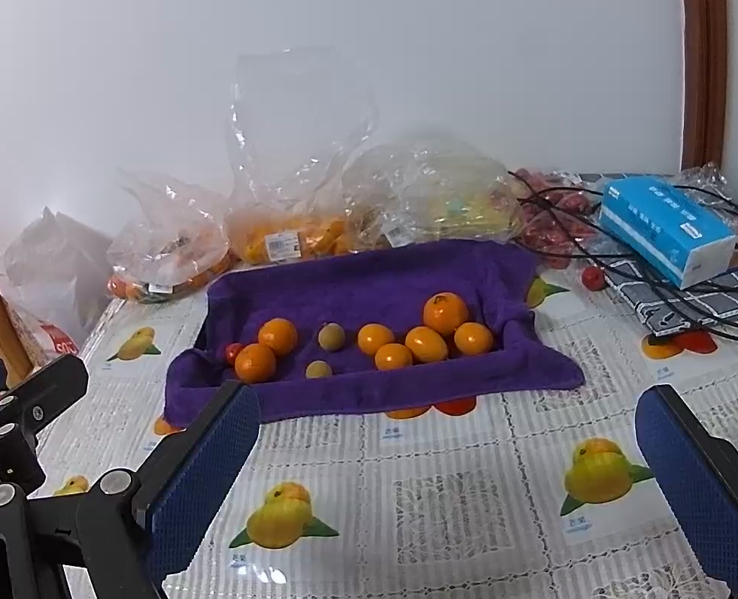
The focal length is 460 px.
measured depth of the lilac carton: Not in the image.
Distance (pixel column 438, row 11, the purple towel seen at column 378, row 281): 38 cm.
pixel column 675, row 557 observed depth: 22 cm.
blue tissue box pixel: column 665, row 225
